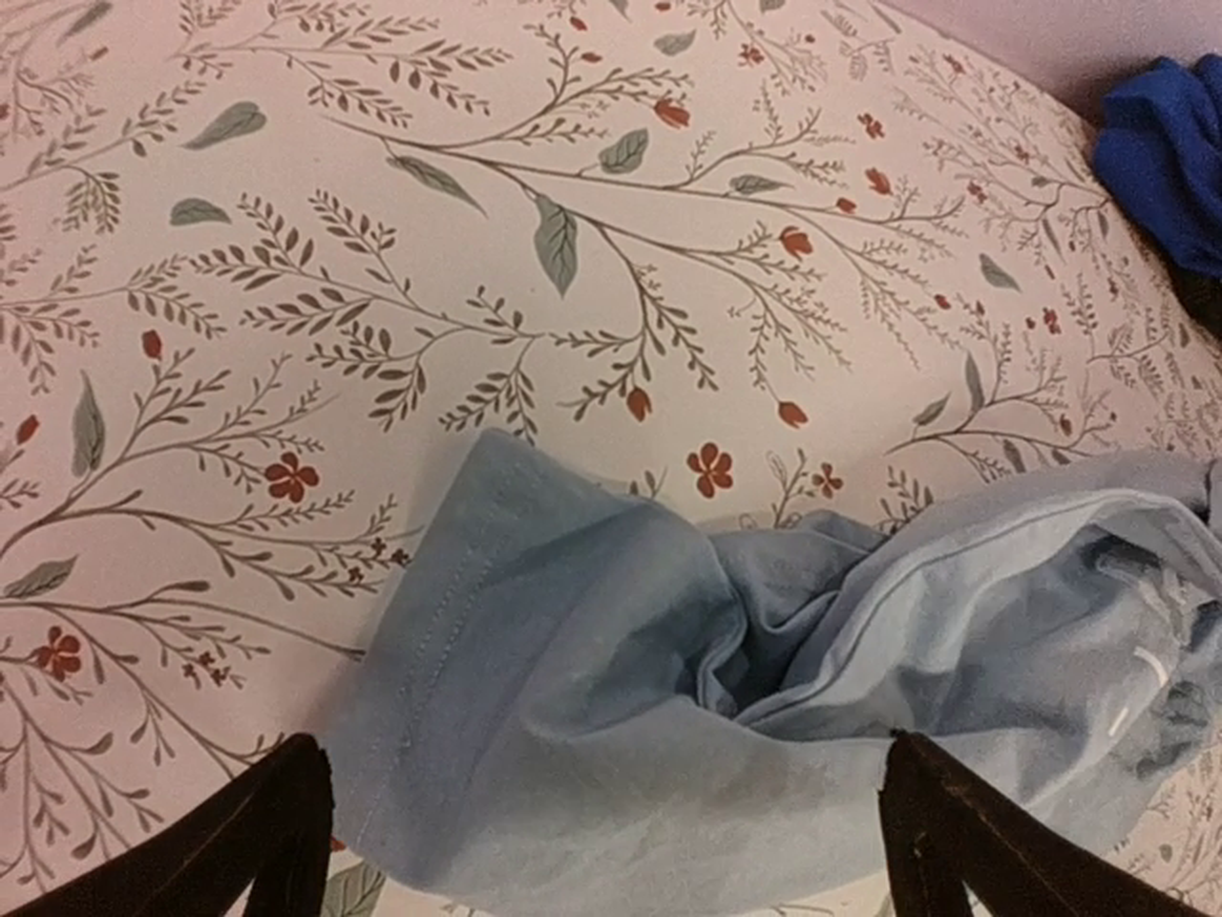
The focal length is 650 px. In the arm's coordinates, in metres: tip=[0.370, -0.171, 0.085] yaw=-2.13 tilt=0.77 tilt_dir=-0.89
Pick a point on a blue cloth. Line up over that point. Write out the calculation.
Blue cloth: pixel (617, 711)
Spot straight below the gripper: (546, 735)
Gap right in the image ≈ 0.018 m
Gap up in the image ≈ 0.004 m
Image right, in the arm's axes = (cos(yaw), sin(yaw)) = (cos(-2.13), sin(-2.13)) = (-0.531, -0.848)
Image up, in the arm's axes = (-sin(yaw), cos(yaw)) = (0.848, -0.531)
Move = gap right × image right + gap up × image up = 0.018 × (-0.531, -0.848) + 0.004 × (0.848, -0.531) = (-0.006, -0.017) m
Target = tip + move = (0.370, -0.171) + (-0.006, -0.017) = (0.364, -0.188) m
Distance to move = √((-0.006)² + (-0.017)²) = 0.018 m
Lined up to begin with (within 0.02 m)? 0.018 < 0.02, so yes
